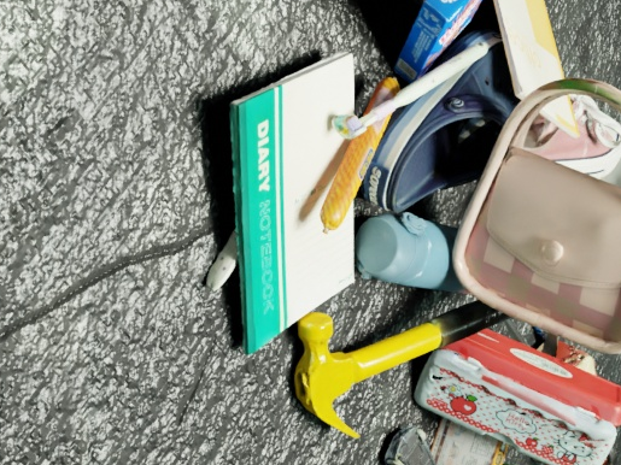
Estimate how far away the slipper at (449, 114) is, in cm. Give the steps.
Opposite edges: (493, 33), (402, 211)
Physical span parallel to the image plane ≈ 18.2 cm
Apparent span = sqrt((493 - 402)^2 + (211 - 33)^2) = 200 px
Focal length ≈ 1110 px
Depth = focal length * physical span / apparent span = 1110 * 18.2 / 200 = 101.0 cm
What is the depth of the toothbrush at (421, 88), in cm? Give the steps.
Opposite edges: (332, 129), (498, 41)
Physical span parallel to the image plane ≈ 15.8 cm
Apparent span = sqrt((498 - 332)^2 + (129 - 41)^2) = 188 px
Depth = focal length * physical span / apparent span = 1110 * 15.8 / 188 = 93.3 cm
